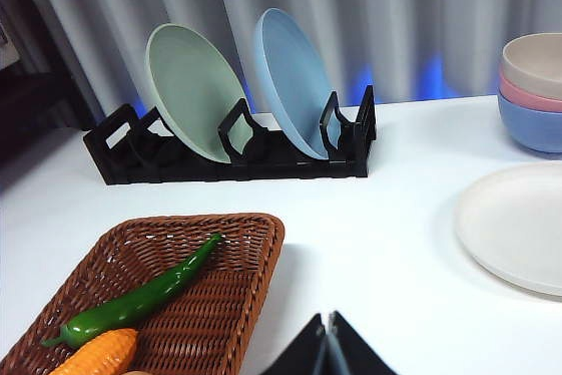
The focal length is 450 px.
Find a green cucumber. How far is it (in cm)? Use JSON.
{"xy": [139, 298], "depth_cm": 42.0}
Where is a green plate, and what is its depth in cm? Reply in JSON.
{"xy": [189, 89], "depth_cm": 63.8}
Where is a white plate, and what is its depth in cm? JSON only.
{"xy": [555, 227], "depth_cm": 46.8}
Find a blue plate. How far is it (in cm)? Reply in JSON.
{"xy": [289, 79], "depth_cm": 61.2}
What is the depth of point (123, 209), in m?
0.636
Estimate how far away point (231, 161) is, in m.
0.636
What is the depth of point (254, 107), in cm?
83.2
